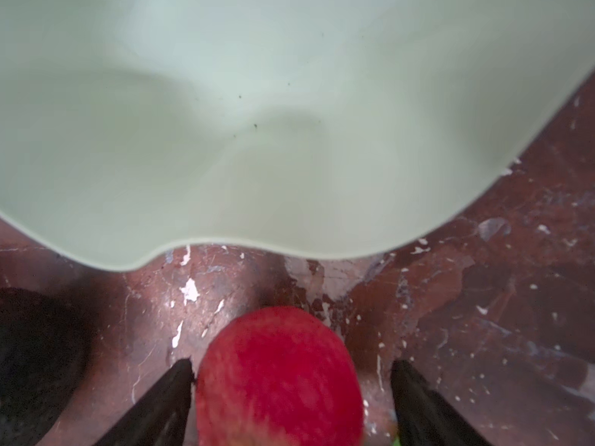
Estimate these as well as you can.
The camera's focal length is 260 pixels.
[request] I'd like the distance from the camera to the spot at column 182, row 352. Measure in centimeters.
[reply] 12.6 centimeters
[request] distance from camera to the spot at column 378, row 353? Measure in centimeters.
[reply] 11.5 centimeters
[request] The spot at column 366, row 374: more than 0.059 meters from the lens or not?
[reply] yes
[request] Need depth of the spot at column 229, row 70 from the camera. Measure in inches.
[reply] 4.4 inches
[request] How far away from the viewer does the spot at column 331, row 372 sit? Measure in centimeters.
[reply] 8.6 centimeters
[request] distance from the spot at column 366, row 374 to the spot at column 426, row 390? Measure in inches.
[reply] 1.8 inches
